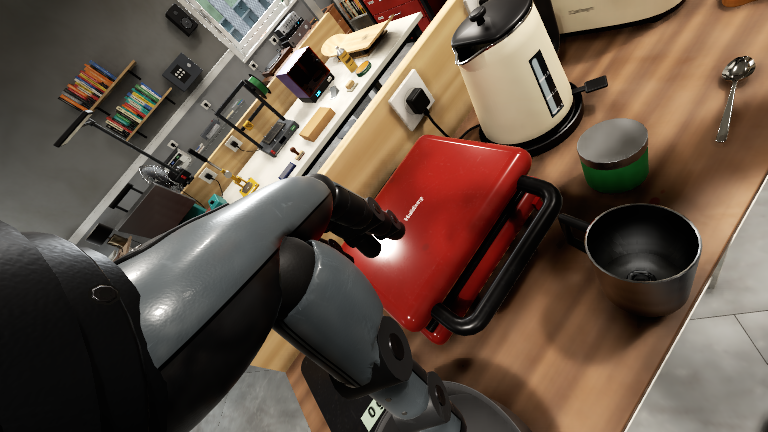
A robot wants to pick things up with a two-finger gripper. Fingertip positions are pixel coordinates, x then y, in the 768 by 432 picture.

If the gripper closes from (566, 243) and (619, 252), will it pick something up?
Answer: Yes

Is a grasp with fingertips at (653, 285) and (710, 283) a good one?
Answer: No

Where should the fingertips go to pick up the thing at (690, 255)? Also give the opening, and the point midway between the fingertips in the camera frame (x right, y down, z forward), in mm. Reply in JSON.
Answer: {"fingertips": [[657, 271], [707, 298]], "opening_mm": 38, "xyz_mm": [269, 62, 269]}

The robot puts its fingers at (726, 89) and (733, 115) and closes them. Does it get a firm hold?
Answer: No

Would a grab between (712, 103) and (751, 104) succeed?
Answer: Yes

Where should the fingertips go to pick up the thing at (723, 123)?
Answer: [[713, 107], [747, 104]]

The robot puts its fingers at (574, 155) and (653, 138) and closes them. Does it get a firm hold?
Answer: Yes

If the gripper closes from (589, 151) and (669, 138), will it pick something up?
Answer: No

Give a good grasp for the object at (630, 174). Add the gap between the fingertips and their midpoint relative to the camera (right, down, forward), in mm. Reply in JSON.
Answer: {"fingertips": [[573, 162], [658, 146]], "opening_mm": 90, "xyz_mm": [309, -82, 400]}

